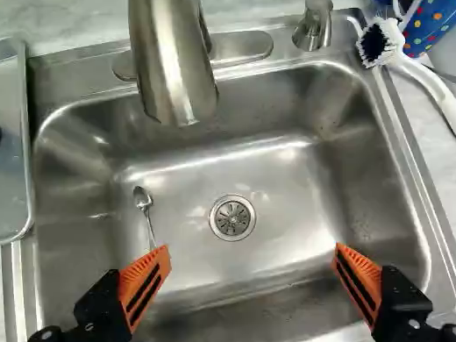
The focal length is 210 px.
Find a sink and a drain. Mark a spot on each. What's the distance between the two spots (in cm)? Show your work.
Sink: pixel (295, 211), depth: about 51.8 cm
Drain: pixel (231, 219), depth: about 51.4 cm
Difference in the image plane: about 15.6 cm
Depth difference = 51.8 - 51.4 = 0.4 cm
Total distance = sqrt(difference in the image plane^2 + depth difference^2) = sqrt(15.6^2 + 0.4^2) = 15.6 cm
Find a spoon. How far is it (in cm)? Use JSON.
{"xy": [143, 198], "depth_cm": 49.4}
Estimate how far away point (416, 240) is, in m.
0.31
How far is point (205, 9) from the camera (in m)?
0.35
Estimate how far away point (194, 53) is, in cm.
12.4
